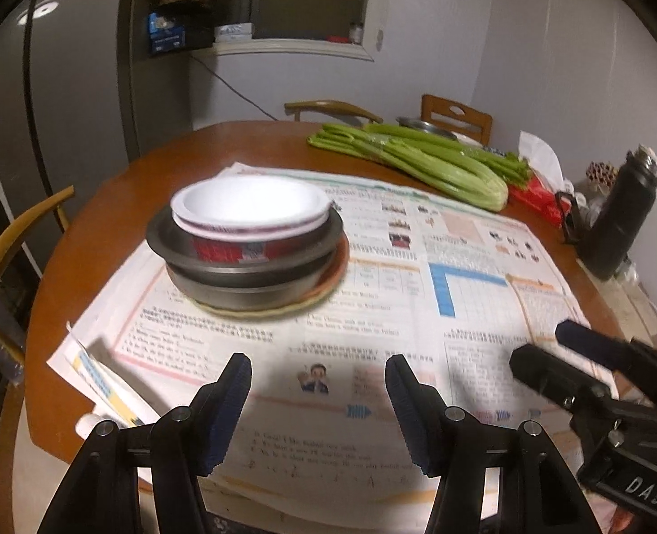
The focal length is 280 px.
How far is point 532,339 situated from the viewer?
224 mm

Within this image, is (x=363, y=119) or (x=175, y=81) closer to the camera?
(x=175, y=81)

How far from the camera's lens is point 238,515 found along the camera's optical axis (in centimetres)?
10.2

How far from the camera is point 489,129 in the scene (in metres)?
1.146

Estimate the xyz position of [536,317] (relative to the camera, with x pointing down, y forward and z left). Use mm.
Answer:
(53, 248, -239)

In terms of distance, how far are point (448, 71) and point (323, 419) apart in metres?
1.685

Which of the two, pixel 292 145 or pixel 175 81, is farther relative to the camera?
pixel 175 81

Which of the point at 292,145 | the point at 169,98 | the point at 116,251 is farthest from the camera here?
the point at 169,98

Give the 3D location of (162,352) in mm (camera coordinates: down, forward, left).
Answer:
(62, 173, 124)

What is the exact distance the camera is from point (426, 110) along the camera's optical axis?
111.5 centimetres

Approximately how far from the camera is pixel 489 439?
6.1 centimetres

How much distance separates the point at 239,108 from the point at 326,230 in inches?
54.89

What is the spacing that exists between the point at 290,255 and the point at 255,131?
57.3cm

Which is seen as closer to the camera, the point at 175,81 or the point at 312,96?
the point at 175,81

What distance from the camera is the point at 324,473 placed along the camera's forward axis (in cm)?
13.0

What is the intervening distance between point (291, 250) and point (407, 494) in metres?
0.170

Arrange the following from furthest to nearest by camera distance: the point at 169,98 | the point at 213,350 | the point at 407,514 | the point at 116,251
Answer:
the point at 169,98 > the point at 116,251 > the point at 213,350 > the point at 407,514

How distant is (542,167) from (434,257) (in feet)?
1.515

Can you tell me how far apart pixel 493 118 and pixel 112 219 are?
1.586 meters

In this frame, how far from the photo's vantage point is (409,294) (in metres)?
0.249

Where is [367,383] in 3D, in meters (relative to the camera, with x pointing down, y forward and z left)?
(0.080, 0.179, -0.027)

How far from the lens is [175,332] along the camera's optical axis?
0.188 metres

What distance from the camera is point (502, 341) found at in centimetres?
22.0
